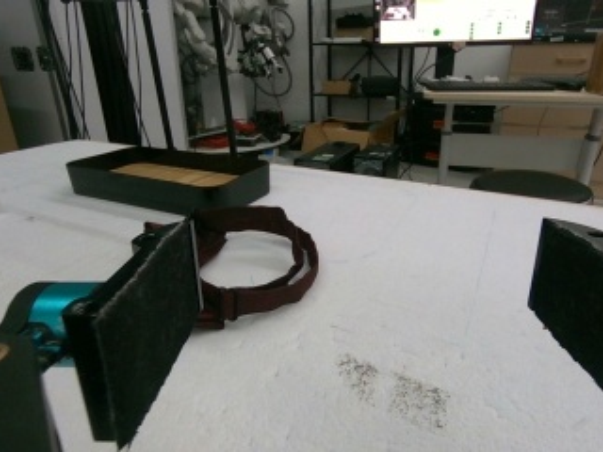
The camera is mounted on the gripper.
Query: Judge whether the spot at (178, 392) lies more than 0.4 m away from the camera.
Result: no
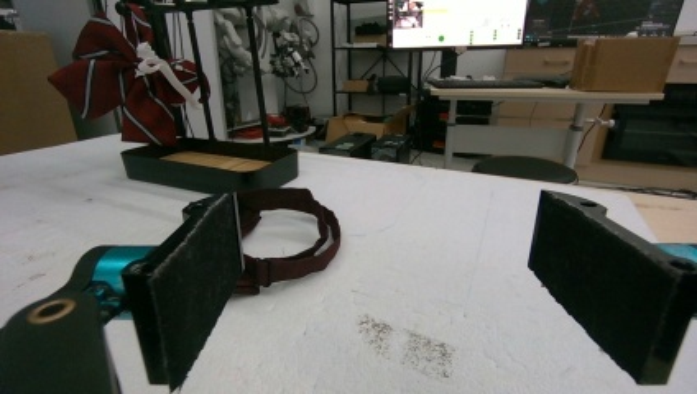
Query: Judge whether the spot at (628, 166) lies more than 1 m away from the camera.
Result: yes
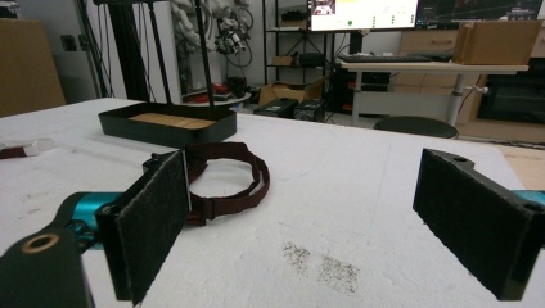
Query: Judge whether the spot at (165, 27) lies more than 5.1 m away from the camera.
Result: no
